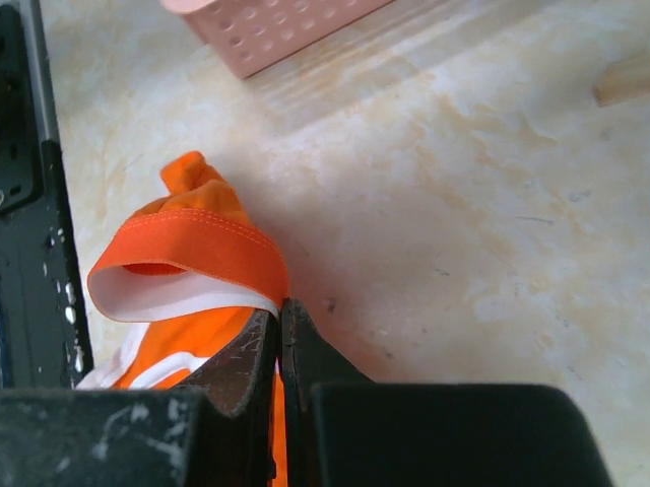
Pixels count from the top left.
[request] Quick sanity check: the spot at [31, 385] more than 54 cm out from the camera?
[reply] No
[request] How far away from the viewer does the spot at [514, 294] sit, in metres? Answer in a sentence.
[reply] The distance from the camera to the spot at [514, 294] is 0.236 m.
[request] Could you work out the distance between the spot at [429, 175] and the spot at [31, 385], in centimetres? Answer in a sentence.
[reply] The distance of the spot at [429, 175] from the spot at [31, 385] is about 29.8 cm.
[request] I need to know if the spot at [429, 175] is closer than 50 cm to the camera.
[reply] Yes
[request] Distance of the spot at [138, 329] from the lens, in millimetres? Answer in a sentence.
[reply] From where the picture was taken, the spot at [138, 329] is about 267 mm away.
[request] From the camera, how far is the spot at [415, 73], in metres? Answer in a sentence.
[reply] Relative to the camera, the spot at [415, 73] sits at a depth of 0.278 m.
